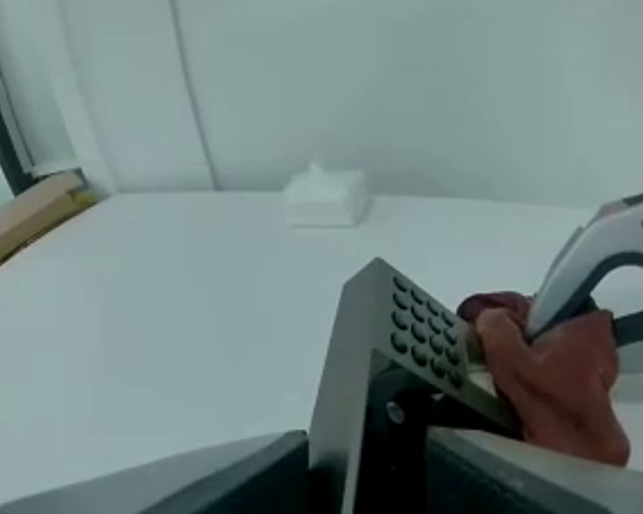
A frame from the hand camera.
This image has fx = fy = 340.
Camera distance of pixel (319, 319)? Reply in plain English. Seen from the camera, pixel (319, 319) lies at a depth of 30.7cm.
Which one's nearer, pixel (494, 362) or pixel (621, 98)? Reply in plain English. Of the two, pixel (494, 362) and pixel (621, 98), the one nearest the camera is pixel (494, 362).
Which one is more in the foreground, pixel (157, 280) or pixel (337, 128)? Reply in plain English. When pixel (157, 280) and pixel (337, 128) are compared by distance to the camera, the closer is pixel (157, 280).
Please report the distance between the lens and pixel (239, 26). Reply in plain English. In this image, the depth of pixel (239, 26) is roughly 49.5cm.
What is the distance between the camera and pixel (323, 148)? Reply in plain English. Pixel (323, 148) lies at roughly 56.7cm from the camera.
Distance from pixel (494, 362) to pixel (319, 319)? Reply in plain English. The estimated distance from pixel (494, 362) to pixel (319, 319) is 16.1cm.
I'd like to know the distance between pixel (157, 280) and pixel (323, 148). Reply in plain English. Pixel (323, 148) lies at a distance from pixel (157, 280) of about 33.3cm.
